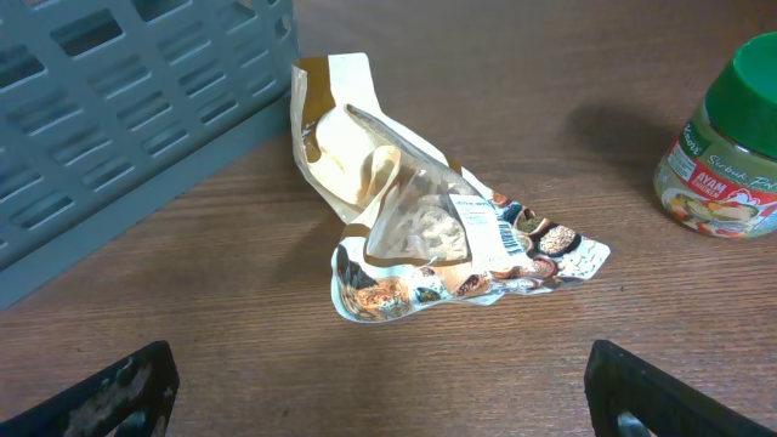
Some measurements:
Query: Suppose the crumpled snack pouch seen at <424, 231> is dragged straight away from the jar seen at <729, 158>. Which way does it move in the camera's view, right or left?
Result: left
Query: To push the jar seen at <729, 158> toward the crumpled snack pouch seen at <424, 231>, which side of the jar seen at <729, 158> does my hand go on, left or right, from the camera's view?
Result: right
